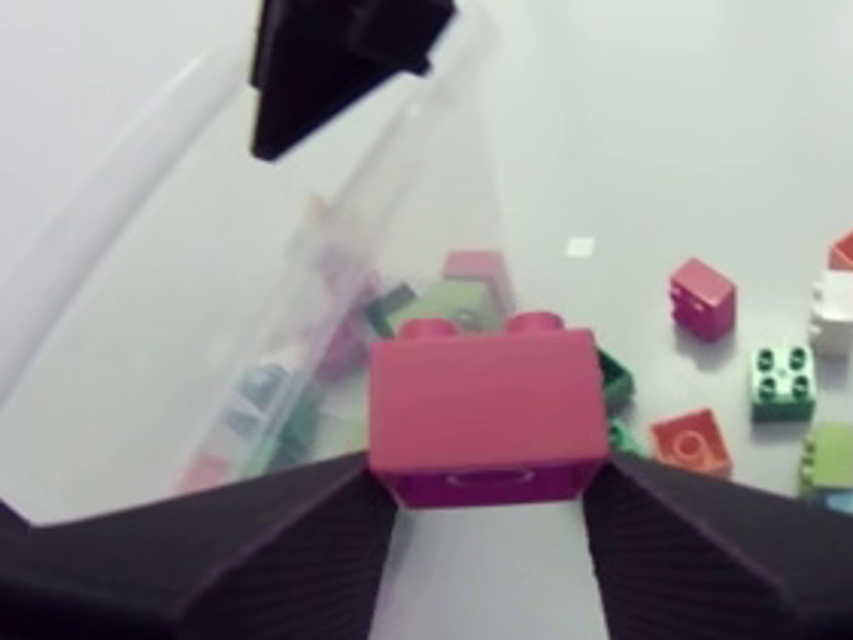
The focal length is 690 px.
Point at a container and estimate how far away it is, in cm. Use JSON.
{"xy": [198, 210], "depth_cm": 36.1}
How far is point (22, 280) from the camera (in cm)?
27.2
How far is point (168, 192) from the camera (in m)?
0.343
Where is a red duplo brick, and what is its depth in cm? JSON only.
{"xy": [490, 404], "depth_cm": 9.9}
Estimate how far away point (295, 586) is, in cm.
6.5
